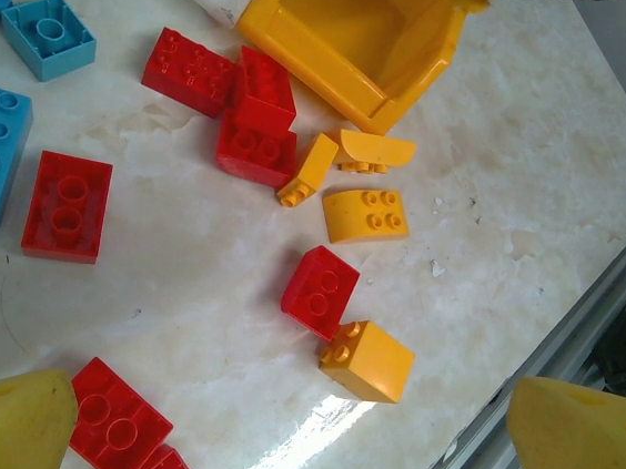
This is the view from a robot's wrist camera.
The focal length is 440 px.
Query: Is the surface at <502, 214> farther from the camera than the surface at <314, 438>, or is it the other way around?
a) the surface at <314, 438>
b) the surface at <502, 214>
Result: b
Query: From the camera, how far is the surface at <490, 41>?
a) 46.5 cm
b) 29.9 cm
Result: a
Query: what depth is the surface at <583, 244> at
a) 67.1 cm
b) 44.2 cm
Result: b
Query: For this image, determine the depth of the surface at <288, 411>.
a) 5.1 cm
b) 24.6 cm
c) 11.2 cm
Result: b
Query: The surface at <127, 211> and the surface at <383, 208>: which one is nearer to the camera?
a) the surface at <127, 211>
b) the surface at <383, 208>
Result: a
